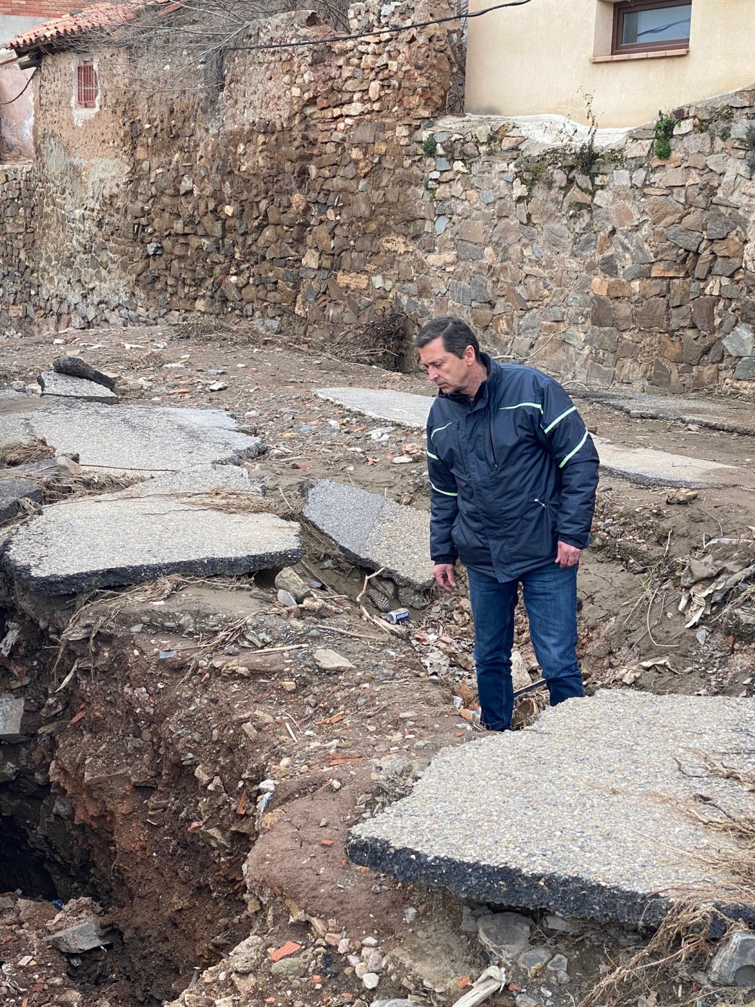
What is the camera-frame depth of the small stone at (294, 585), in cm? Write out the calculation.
Edges: (278, 573), (304, 599)
Physical size parallel to the image plane ≈ 16.6 cm
Size in the image = √((304 − 278)² + (599 − 573)²) = 37 px
Focal length ≈ 970 px
Depth = focal length × physical size ÷ size in the image = 970 × 16.6 ÷ 37 = 435.2 cm
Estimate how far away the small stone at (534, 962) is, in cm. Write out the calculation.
Edges: (522, 971), (547, 947)
Physical size parallel to the image plane ≈ 7.9 cm
Size in the image = √((547 − 522)² + (971 − 947)²) = 35 px
Depth = focal length × physical size ÷ size in the image = 970 × 7.9 ÷ 35 = 218.9 cm
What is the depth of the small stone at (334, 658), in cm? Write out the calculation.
Edges: (314, 661), (355, 666)
Physical size parallel to the image plane ≈ 15.7 cm
Size in the image = √((355 − 314)² + (666 − 661)²) = 41 px
Depth = focal length × physical size ÷ size in the image = 970 × 15.7 ÷ 41 = 371.4 cm
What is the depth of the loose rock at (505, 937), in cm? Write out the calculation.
Edges: (477, 934), (531, 934)
Physical size parallel to the image plane ≈ 12.4 cm
Size in the image = 531 − 477 = 54 px
Depth = focal length × physical size ÷ size in the image = 970 × 12.4 ÷ 54 = 222.7 cm
